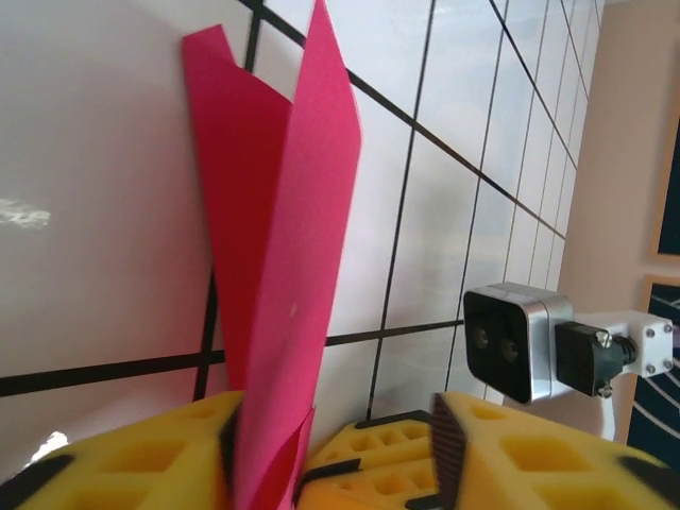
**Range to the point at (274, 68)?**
12.5 centimeters

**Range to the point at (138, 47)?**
9.3 centimeters

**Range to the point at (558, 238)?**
54.8 centimeters

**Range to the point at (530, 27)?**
32.6 centimeters

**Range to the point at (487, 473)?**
6.1 centimeters

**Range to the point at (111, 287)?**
9.5 centimeters

